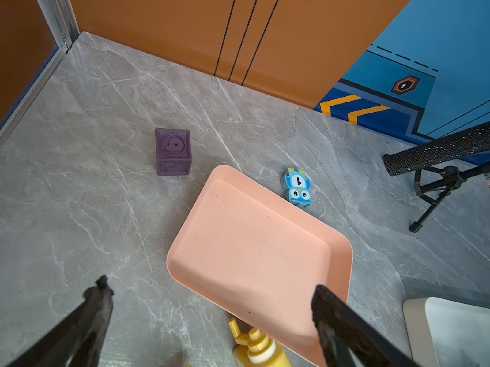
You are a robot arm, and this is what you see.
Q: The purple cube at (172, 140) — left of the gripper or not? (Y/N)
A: Y.
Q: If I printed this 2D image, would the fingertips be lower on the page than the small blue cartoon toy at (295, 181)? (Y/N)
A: Y.
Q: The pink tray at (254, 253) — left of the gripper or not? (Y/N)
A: N.
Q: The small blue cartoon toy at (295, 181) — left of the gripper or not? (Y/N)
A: N.
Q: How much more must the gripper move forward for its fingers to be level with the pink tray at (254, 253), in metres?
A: 0.192 m.
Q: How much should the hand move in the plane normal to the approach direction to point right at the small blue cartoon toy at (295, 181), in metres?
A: Right 0.155 m / down 0.092 m.
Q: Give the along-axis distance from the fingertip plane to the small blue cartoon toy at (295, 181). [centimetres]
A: 29.0 cm.
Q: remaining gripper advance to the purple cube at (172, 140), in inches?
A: 10.1 in.
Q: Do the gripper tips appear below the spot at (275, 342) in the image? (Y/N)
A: N.
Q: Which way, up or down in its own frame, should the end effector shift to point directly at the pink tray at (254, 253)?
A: Down.
